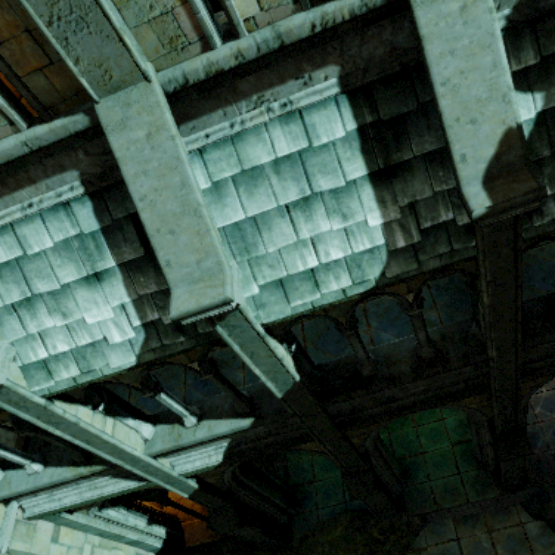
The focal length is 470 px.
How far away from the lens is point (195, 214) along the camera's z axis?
205 inches

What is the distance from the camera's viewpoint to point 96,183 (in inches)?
241

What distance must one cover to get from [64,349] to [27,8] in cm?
369

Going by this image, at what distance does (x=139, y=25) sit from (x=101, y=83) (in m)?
0.65

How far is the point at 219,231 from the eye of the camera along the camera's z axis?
5820mm

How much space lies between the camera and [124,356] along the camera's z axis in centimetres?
630

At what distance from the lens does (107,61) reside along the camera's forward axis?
5.04 metres

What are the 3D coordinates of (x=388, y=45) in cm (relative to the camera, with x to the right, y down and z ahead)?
(120, -236, 516)

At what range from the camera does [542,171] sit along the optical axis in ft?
16.3

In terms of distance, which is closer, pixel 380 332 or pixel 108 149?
pixel 108 149

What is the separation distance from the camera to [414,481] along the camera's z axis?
1167 cm

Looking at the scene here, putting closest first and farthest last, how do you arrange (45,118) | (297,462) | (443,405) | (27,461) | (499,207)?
(499,207)
(45,118)
(443,405)
(27,461)
(297,462)

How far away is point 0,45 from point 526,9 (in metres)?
5.09

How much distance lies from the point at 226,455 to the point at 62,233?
4695 millimetres

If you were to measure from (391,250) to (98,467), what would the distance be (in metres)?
6.52

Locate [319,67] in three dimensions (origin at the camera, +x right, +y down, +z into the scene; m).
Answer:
(0.49, -2.16, 5.30)

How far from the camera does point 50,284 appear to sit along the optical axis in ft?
20.8

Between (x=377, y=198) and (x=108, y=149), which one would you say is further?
(x=108, y=149)

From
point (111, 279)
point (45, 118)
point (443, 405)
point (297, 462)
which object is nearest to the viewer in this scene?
point (45, 118)

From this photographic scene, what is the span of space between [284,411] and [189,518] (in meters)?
7.71

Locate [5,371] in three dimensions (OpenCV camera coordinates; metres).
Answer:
(-3.31, 1.22, 6.30)

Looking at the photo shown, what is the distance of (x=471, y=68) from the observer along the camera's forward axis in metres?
4.46
